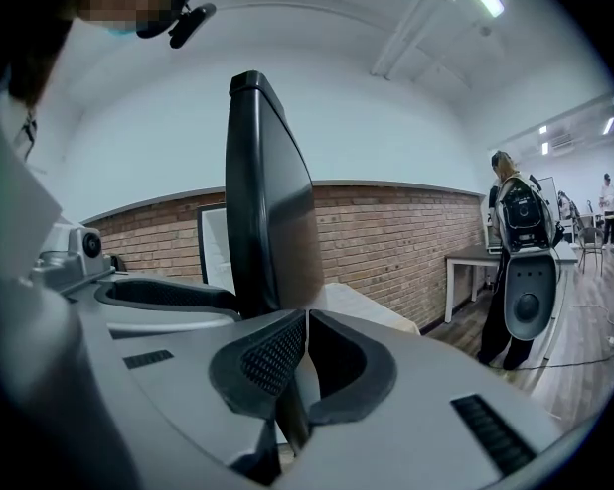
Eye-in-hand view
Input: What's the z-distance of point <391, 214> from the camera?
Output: Its depth is about 109.3 centimeters.
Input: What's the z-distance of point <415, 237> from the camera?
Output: Its depth is about 113.8 centimeters.
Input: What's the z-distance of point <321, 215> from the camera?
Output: Its depth is about 98.8 centimeters.
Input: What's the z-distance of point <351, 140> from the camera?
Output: Its depth is about 91.1 centimeters.
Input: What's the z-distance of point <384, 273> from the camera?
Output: Its depth is about 107.3 centimeters.
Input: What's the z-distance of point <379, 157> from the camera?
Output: Its depth is about 95.1 centimeters.
